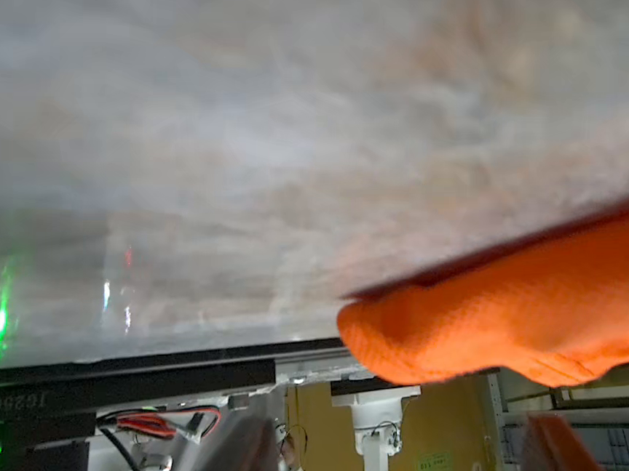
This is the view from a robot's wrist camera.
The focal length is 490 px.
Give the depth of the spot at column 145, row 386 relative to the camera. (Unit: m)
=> 0.196 meters
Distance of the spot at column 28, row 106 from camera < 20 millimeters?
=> No
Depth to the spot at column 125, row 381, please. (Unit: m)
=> 0.194 meters
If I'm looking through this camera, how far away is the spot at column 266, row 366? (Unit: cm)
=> 21.5 centimeters
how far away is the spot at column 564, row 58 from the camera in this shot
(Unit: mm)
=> 31 millimeters
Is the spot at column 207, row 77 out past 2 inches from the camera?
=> No
